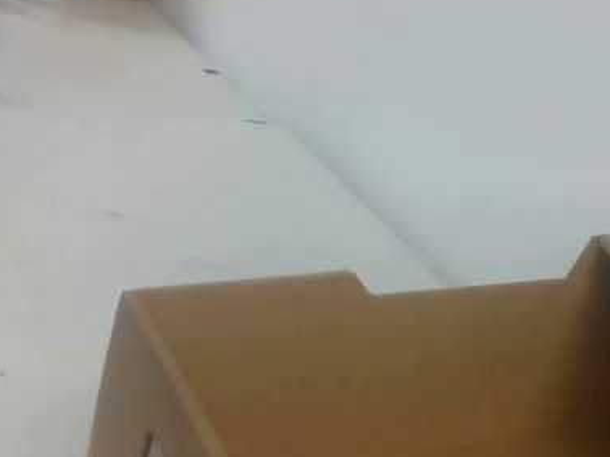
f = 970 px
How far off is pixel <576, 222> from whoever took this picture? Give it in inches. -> About 33 in
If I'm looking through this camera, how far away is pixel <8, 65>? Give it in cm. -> About 116 cm
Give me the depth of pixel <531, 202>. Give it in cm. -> About 89 cm
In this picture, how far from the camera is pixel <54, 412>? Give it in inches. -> About 26 in
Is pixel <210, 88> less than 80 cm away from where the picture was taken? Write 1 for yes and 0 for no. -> 0
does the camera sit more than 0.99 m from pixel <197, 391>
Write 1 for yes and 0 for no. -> 0
